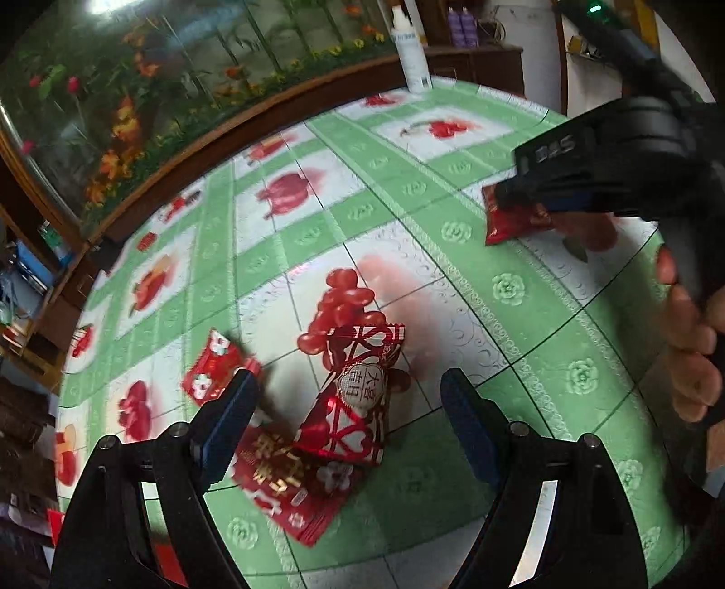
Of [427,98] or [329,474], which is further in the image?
[427,98]

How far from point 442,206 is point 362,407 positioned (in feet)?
0.53

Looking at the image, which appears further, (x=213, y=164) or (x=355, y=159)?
(x=213, y=164)

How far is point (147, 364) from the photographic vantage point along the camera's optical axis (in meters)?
0.21

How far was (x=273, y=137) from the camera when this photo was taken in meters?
0.43

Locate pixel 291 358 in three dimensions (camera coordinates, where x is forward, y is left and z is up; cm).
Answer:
(16.4, 3.5, -3.7)

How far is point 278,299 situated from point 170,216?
0.35m

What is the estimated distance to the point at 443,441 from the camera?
4.41 inches

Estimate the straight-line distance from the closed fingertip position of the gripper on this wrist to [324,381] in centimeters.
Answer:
2.6

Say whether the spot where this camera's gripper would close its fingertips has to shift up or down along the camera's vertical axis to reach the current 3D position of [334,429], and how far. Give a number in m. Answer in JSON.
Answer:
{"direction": "down", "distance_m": 0.025}

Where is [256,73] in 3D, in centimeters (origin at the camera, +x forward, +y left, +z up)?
(81.6, 37.3, 90.5)

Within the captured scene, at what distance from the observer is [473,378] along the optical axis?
4.89 inches

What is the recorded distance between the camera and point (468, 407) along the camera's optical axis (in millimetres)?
83

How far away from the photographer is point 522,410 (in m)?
0.11

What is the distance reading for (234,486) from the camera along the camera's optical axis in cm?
12.5

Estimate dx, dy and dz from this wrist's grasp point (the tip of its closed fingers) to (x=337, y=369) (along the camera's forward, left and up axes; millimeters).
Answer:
(3, 5, 0)

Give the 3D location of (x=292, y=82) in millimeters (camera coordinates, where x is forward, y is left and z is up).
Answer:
(876, 230, 874)

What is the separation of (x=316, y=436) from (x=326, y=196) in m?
0.21

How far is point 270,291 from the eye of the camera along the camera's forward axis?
0.20 metres

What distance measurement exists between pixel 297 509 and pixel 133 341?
25.4cm

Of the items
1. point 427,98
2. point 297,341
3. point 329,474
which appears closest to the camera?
point 329,474

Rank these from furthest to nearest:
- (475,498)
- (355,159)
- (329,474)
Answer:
(355,159) → (329,474) → (475,498)

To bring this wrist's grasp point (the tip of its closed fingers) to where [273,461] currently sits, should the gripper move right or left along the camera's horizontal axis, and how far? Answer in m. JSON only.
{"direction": "left", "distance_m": 0.036}

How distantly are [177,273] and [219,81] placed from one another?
1035 millimetres

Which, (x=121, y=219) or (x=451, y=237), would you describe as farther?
(x=121, y=219)

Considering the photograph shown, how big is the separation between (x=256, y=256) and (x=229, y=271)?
0.03 m

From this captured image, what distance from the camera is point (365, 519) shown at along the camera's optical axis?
100mm
